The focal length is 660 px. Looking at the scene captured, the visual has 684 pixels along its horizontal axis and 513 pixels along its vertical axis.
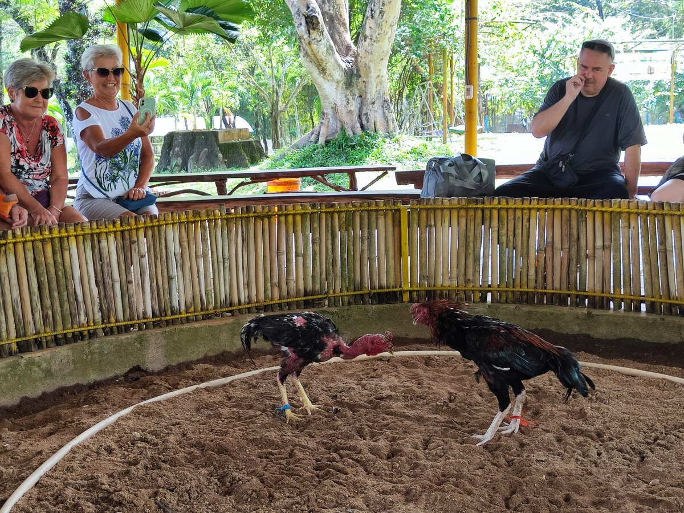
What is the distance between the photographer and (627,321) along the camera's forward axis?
4.89m

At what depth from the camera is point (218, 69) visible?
32062 millimetres

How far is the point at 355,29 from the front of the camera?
20375 mm

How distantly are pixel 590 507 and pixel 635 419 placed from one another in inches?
39.9

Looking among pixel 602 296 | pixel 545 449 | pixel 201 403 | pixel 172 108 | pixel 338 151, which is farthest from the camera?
pixel 172 108

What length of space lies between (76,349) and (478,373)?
8.87ft

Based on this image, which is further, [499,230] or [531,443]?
[499,230]

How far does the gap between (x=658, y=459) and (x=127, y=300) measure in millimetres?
3471

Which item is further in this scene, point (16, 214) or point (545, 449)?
point (16, 214)

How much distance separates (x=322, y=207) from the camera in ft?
16.9

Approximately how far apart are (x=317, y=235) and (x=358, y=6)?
16.1 metres

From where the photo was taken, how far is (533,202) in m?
5.06

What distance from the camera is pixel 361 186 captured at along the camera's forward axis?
15297 mm

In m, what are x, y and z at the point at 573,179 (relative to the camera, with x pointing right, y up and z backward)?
(1.89, 0.63, -5.42)

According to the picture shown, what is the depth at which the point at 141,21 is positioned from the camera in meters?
8.22

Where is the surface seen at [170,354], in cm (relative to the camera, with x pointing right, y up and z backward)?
(-125, -71, -485)

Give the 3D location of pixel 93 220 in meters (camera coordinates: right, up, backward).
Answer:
(-1.72, 0.25, -4.59)

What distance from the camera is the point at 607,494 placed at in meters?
3.05

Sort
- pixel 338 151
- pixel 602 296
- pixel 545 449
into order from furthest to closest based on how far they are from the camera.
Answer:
pixel 338 151 → pixel 602 296 → pixel 545 449

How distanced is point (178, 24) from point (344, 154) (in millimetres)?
7722

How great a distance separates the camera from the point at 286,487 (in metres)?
3.19

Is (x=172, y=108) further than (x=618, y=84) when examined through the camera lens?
Yes

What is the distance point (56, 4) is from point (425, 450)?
81.9 ft
